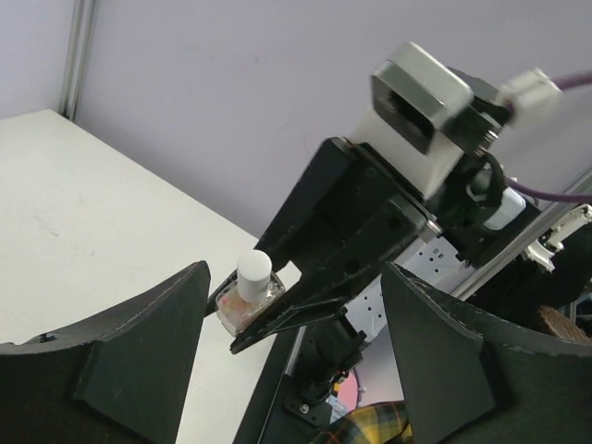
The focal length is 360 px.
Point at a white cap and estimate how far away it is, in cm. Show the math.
Position in the image: (253, 265)
Edges: (237, 276), (269, 276)
Span in pixels = 269 - 237 = 32 px
Actual span ≈ 1.4 cm
Depth = focal length × actual span / span in pixels = 360 × 1.4 / 32 = 15.7 cm
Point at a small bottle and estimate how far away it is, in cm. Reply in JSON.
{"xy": [255, 289], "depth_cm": 16.7}
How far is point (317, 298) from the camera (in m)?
0.20
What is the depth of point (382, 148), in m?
0.21
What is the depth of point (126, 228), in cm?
67.7
